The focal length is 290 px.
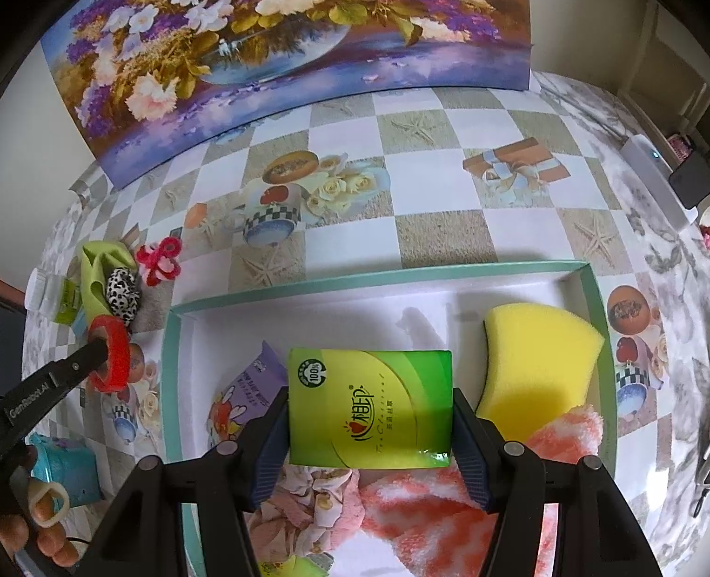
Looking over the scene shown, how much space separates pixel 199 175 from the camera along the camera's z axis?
0.265 m

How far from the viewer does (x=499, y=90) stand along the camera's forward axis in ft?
0.765

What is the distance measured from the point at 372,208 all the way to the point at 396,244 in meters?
0.035

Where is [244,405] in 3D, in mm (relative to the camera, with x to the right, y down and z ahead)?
(-60, 61, 135)

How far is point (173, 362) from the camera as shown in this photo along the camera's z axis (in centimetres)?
17.4

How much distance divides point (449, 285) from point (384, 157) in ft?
0.404

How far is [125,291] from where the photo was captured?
19.8 centimetres

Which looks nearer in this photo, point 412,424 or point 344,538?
point 412,424

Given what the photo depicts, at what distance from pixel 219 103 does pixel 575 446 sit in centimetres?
41.5

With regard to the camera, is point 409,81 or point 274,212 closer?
point 274,212

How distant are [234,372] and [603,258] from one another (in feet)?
0.952

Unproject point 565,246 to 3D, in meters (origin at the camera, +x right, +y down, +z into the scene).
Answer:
(0.155, -0.035, 0.168)

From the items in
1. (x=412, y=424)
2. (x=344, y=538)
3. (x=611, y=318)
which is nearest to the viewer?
(x=412, y=424)

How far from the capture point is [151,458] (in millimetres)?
59

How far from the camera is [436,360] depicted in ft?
0.327

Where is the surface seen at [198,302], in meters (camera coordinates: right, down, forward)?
(-0.105, 0.007, 0.172)

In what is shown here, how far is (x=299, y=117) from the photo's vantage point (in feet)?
0.859

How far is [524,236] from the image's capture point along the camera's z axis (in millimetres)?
177

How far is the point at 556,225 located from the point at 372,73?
23.2cm

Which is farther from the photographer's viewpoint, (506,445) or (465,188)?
(465,188)

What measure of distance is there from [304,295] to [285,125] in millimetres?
202

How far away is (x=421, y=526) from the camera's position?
9.8cm

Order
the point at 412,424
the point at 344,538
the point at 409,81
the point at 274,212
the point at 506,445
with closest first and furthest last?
the point at 506,445 → the point at 412,424 → the point at 344,538 → the point at 274,212 → the point at 409,81
